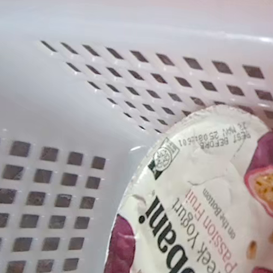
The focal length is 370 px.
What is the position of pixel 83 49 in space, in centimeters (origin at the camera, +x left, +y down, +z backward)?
(1.7, -3.0, -14.6)

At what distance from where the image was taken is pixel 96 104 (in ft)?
0.647

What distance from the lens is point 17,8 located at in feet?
0.476

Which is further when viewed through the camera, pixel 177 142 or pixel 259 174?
pixel 177 142

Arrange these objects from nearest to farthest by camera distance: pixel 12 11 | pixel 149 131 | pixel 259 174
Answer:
1. pixel 259 174
2. pixel 12 11
3. pixel 149 131

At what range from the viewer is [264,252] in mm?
113

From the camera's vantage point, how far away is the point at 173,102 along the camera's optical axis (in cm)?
15.7

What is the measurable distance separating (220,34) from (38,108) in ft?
0.380

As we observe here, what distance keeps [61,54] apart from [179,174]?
0.064 meters

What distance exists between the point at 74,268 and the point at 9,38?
0.394ft

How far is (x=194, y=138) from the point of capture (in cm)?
14.2

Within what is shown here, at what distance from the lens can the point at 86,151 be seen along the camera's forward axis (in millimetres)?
215

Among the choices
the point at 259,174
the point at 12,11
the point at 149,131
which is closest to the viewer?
the point at 259,174

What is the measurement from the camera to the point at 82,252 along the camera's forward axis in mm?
224

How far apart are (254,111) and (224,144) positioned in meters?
0.016

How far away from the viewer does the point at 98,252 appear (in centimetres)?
22.8

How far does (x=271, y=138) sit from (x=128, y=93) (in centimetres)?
7.0

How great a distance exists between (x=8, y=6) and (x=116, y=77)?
42mm

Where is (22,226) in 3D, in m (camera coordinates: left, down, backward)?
(0.050, 0.039, -0.204)

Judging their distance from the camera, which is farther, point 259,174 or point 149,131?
point 149,131

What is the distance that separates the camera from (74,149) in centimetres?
21.1

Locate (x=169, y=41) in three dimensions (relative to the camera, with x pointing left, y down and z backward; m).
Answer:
(-0.010, -0.027, -0.112)
